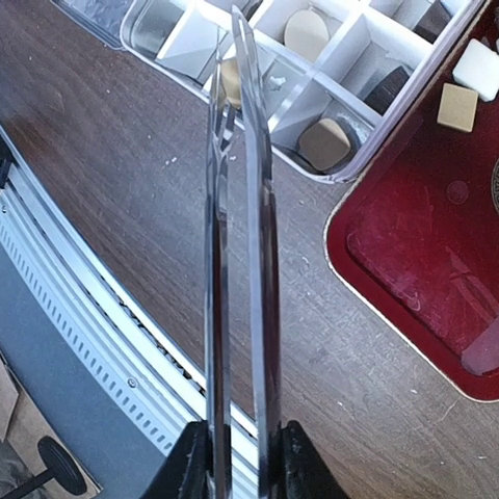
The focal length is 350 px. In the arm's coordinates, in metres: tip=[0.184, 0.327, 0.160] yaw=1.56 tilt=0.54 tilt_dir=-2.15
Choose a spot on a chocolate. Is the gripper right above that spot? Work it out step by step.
Chocolate: at (379, 99)
Where the gripper would land: (243, 435)
Error right in the image ≈ 0.025 m
Error up in the image ≈ 0.122 m
Image right, in the arm's axes = (cos(yaw), sin(yaw)) = (cos(1.56), sin(1.56)) = (0.011, 1.000)
Image up, in the arm's axes = (-sin(yaw), cos(yaw)) = (-1.000, 0.011)
Move = error right × image right + error up × image up = 0.025 × (0.011, 1.000) + 0.122 × (-1.000, 0.011) = (-0.122, 0.026) m
New position = tip + move = (0.184, 0.327) + (-0.122, 0.026) = (0.062, 0.353) m
Length of the move = √((-0.122)² + 0.026²) = 0.125 m
Lined up (within 0.02 m)? 0.125 ≥ 0.02, so no
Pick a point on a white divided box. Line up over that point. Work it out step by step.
White divided box: at (176, 35)
Where the gripper would land: (243, 435)
Error right in the image ≈ -0.087 m
Error up in the image ≈ 0.170 m
Image right, in the arm's axes = (cos(yaw), sin(yaw)) = (cos(1.56), sin(1.56)) = (0.011, 1.000)
Image up, in the arm's axes = (-sin(yaw), cos(yaw)) = (-1.000, 0.011)
Move = error right × image right + error up × image up = -0.087 × (0.011, 1.000) + 0.170 × (-1.000, 0.011) = (-0.171, -0.085) m
New position = tip + move = (0.184, 0.327) + (-0.171, -0.085) = (0.013, 0.242) m
Length of the move = √((-0.171)² + (-0.085)²) = 0.191 m
Lined up already (within 0.02 m)? 0.191 ≥ 0.02, so no
